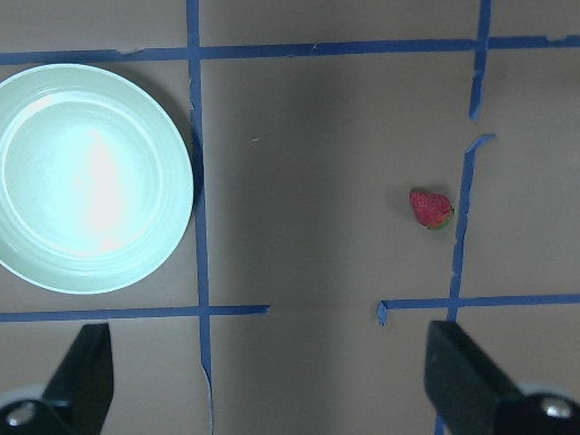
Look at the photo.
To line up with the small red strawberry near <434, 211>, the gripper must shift right.
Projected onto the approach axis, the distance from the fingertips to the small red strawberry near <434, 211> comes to 29.8 centimeters.
